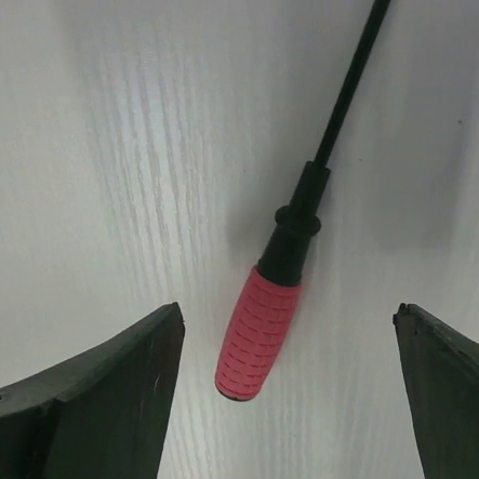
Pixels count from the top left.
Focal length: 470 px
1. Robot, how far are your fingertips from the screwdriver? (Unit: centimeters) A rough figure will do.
2 cm.
